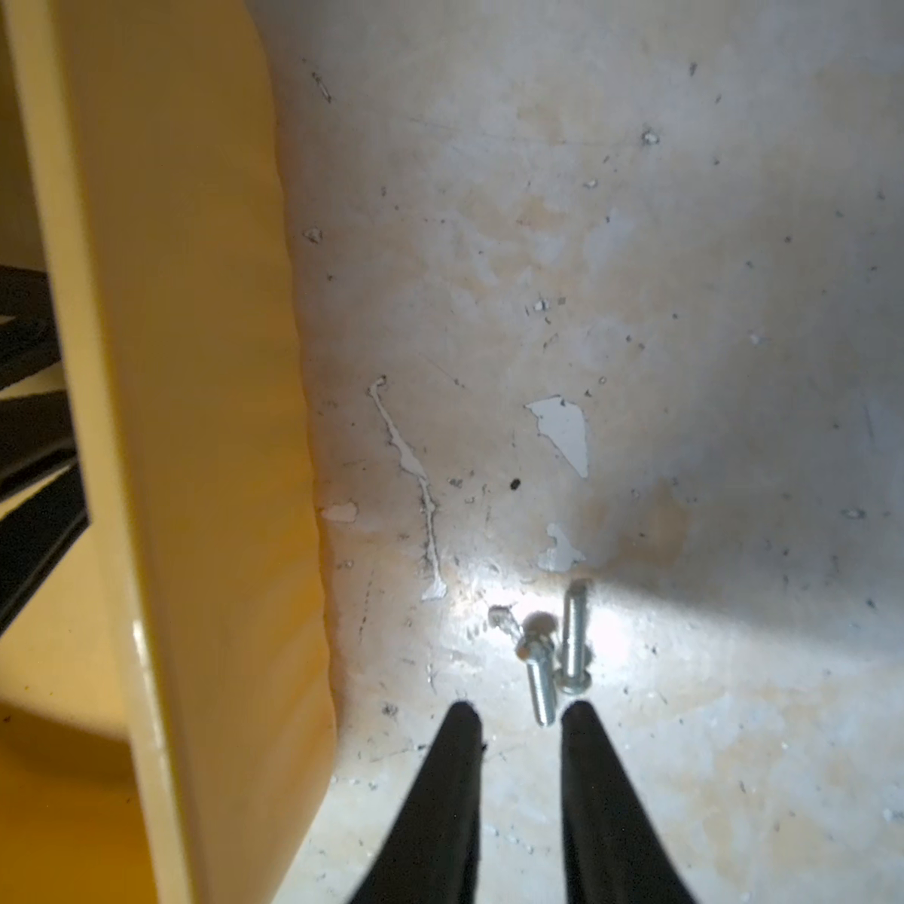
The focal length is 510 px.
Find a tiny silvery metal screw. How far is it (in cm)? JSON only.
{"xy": [536, 651], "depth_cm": 13.2}
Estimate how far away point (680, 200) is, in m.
0.110
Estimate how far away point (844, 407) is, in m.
0.111
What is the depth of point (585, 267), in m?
0.115
